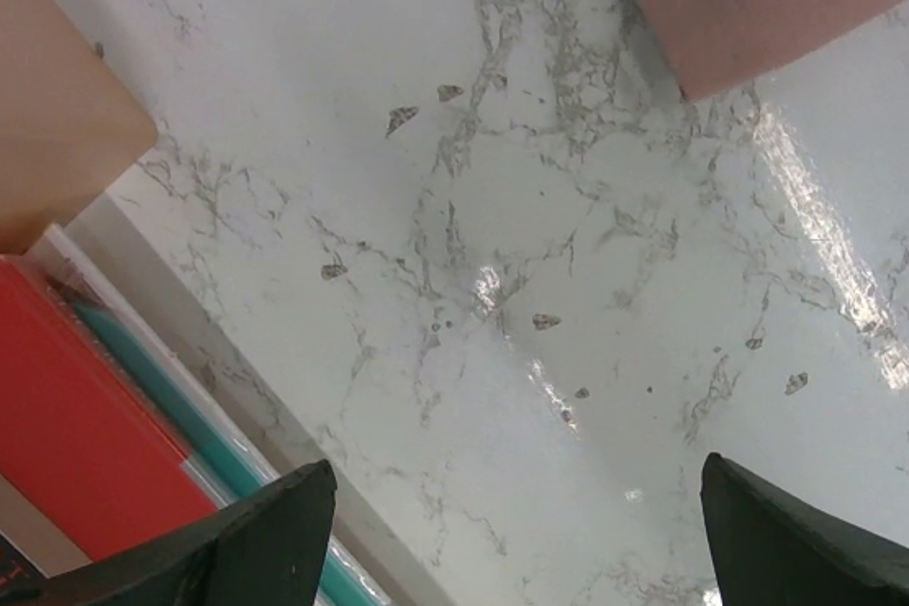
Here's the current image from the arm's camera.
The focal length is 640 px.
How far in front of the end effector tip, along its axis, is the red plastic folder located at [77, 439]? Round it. That'd be 5 centimeters.
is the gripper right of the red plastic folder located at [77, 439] yes
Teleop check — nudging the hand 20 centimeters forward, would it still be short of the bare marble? no
